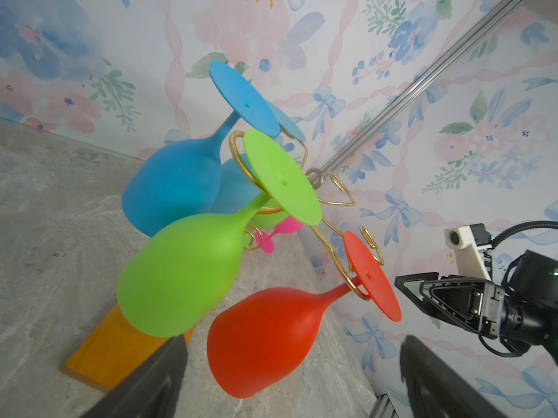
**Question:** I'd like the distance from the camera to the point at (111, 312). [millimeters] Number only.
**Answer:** 335

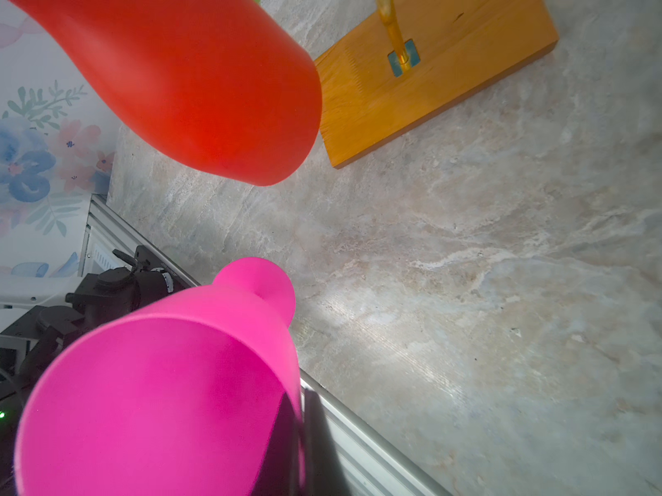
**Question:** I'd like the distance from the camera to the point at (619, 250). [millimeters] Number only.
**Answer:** 257

